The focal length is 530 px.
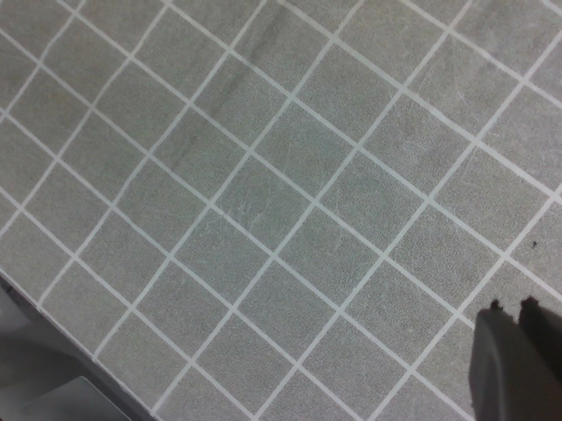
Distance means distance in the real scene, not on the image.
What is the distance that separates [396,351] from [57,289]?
20.7 centimetres

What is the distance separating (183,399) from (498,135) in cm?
22.9

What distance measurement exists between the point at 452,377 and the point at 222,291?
5.29 inches

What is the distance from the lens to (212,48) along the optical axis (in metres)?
0.32

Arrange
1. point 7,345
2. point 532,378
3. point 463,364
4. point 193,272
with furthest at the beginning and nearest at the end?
1. point 7,345
2. point 193,272
3. point 463,364
4. point 532,378

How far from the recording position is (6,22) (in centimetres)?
35.6

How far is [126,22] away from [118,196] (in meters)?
0.11

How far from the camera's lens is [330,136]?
0.30 meters

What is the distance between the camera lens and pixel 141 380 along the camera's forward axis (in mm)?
315

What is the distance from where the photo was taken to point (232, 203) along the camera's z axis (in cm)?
31.0

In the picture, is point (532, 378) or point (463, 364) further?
point (463, 364)

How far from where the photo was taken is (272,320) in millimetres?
299

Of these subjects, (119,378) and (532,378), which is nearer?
(532,378)

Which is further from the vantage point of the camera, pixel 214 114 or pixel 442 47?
pixel 214 114

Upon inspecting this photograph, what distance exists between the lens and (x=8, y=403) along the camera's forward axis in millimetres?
380

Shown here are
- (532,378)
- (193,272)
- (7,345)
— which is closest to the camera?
(532,378)

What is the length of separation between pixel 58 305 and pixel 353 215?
19.0 cm

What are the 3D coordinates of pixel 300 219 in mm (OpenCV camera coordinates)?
(11, 5, 300)

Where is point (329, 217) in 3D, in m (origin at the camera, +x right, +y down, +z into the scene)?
(0.027, 0.004, 0.296)

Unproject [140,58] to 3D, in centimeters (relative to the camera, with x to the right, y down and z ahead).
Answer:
(-8.5, -9.3, 33.1)

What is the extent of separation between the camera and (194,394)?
30.7cm

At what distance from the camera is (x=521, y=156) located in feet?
0.90

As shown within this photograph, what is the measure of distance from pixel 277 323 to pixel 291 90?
0.436 ft
